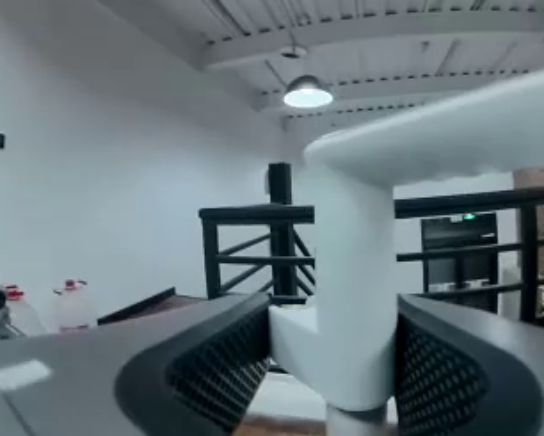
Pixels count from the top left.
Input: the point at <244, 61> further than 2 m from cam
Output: Yep.
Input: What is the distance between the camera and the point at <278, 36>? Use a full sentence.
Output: The estimated depth of the point at <278, 36> from the camera is 2.73 m.
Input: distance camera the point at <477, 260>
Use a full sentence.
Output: The estimated depth of the point at <477, 260> from the camera is 5.44 m.
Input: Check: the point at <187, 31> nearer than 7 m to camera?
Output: Yep.
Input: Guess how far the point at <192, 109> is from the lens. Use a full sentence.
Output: The estimated depth of the point at <192, 109> from the camera is 3.10 m.
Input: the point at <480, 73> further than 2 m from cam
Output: Yep.
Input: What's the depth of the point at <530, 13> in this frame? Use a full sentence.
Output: The point at <530, 13> is at a depth of 1.58 m.
